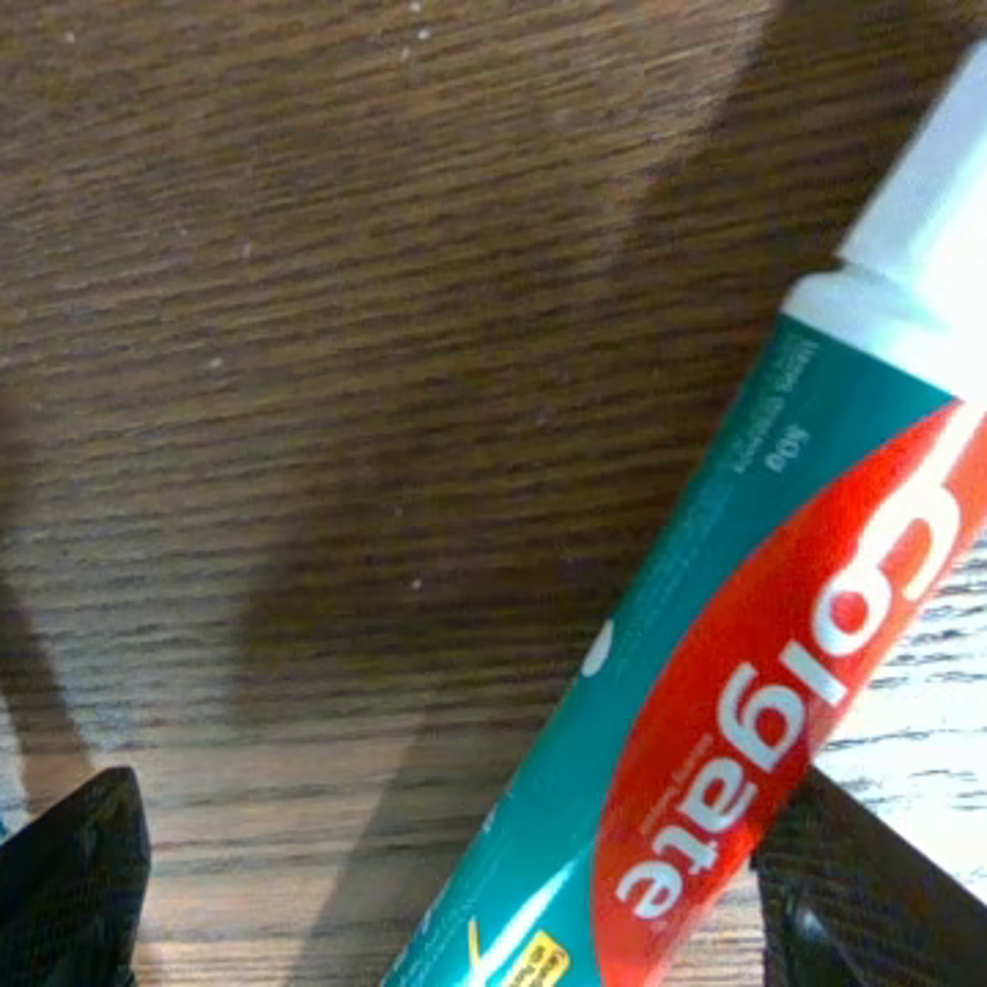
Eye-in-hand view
Operator: In a list sorted by increasing x-coordinate, would an object exactly at the image centre come before or after the red-and-green toothpaste tube at pixel <903, 398>?
Robot: before
Operator: The red-and-green toothpaste tube at pixel <903, 398> sits toward which compass direction, east or west, if this photo was taken with the camera level and looking north?
Robot: east
